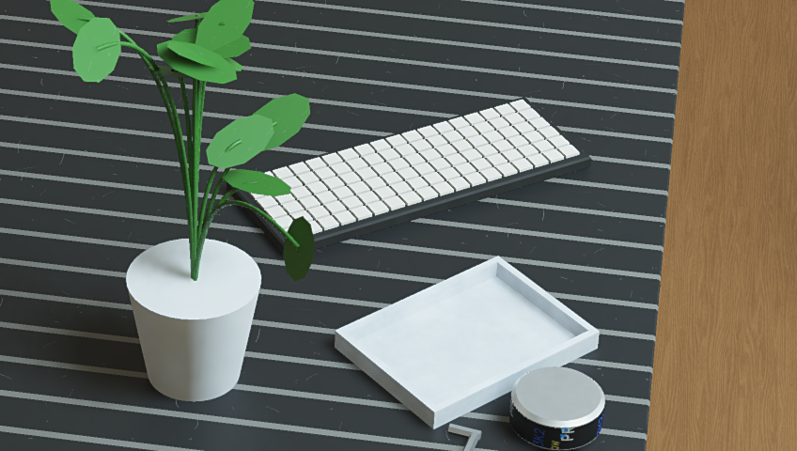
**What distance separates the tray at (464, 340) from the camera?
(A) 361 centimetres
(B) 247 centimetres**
(B)

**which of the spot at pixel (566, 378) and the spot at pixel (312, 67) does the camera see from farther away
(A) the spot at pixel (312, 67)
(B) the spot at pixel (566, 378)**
(A)

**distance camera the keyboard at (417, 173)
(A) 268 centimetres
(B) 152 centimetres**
(A)

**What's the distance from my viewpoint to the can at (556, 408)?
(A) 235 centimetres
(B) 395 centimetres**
(A)

